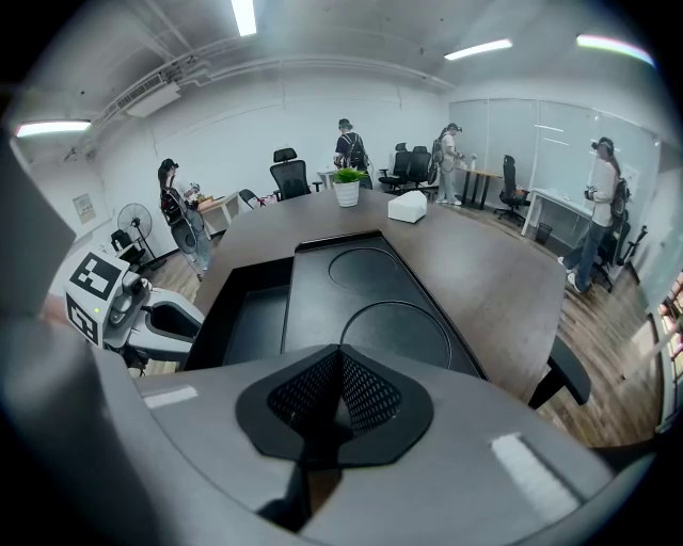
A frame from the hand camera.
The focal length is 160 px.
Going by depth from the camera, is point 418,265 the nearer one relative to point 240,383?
nope

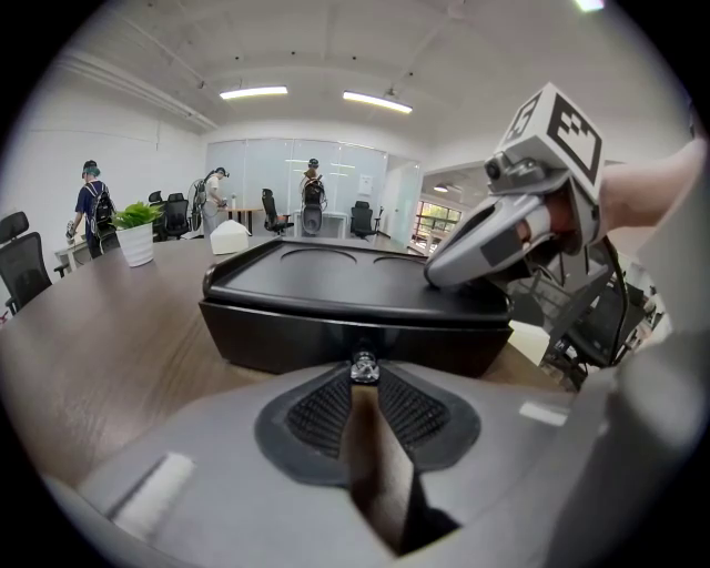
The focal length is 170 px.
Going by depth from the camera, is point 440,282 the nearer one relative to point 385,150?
yep

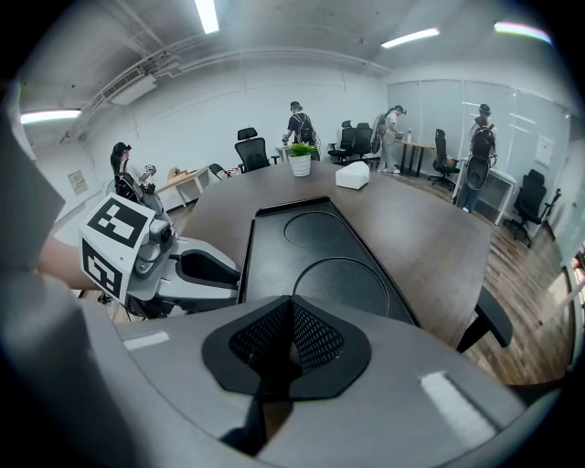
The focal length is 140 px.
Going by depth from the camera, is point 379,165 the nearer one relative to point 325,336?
nope

